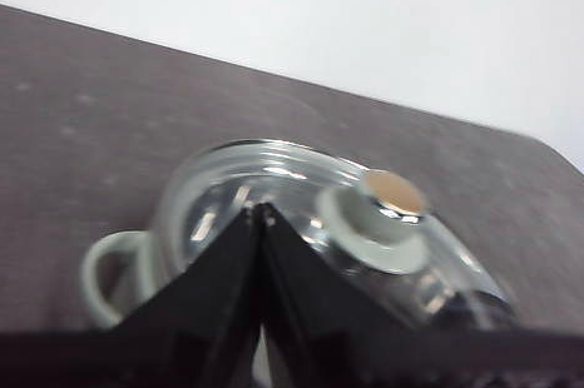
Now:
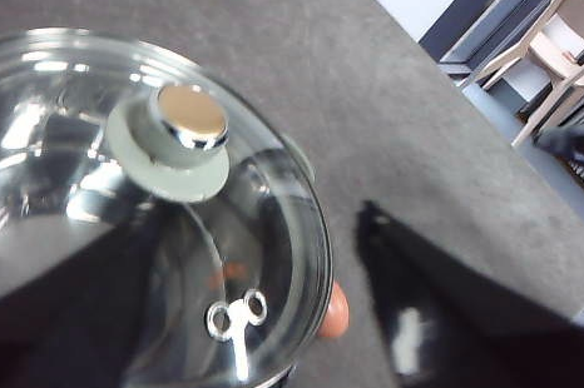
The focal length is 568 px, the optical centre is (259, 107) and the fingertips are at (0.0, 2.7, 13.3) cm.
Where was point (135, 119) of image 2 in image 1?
[346, 199]
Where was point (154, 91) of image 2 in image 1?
[364, 174]
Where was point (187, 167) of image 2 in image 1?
[387, 242]
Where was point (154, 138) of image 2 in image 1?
[361, 211]
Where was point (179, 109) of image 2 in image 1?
[384, 189]
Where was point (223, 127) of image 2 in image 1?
[421, 211]
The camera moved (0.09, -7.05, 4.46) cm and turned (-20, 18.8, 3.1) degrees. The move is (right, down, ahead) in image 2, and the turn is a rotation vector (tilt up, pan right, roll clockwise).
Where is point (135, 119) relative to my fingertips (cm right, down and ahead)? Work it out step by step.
In image 1: (346, 199)
Lens distortion: small
Without the rotation = (346, 199) rotated by (20, -18.8, -3.1) degrees = (155, -3)
Parallax in y = -3 - 119 = -122 px
Pixels from centre = -3 - 107 = -110 px
Depth = (focal length * move down - pixels from centre * move ahead) / parallax = (568 * (-7.05) - (-110) * 4.46) / (-122) = (-4004.4 - (-490.6)) / (-122) = -3513.8 / (-122) = 28.8 cm
Right of the camera = (x - centre x) * depth / focal length = (135 - 259) * 28.8 / 568 = -6.3 cm
Down from the camera = (y - centre y) * depth / focal length = (119 - 107) * 28.8 / 568 = 0.6 cm
From the fingertips = (right, down, depth) - fingertips = (-6.3, 0.6, 28.8) - (0.0, 2.7, 13.3) = (-6.3, -2.1, 15.5) cm
Between the fingers? no
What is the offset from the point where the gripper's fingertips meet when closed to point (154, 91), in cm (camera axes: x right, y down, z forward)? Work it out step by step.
In image 1: (364, 174)
Lens distortion: small
Without the rotation = (364, 174) rotated by (20, -18.8, -3.1) degrees = (172, -29)
Parallax in y = -29 - 91 = -120 px
Pixels from centre = -29 - 107 = -136 px
Depth = (focal length * move down - pixels from centre * move ahead) / parallax = (568 * (-7.05) - (-136) * 4.46) / (-120) = (-4004.4 - (-606.56)) / (-120) = -3397.84 / (-120) = 28.3 cm
Right of the camera = (x - centre x) * depth / focal length = (154 - 259) * 28.3 / 568 = -5.2 cm
Down from the camera = (y - centre y) * depth / focal length = (91 - 107) * 28.3 / 568 = -0.8 cm
From the fingertips = (right, down, depth) - fingertips = (-5.2, -0.8, 28.3) - (0.0, 2.7, 13.3) = (-5.2, -3.5, 15.0) cm
Between the fingers? no
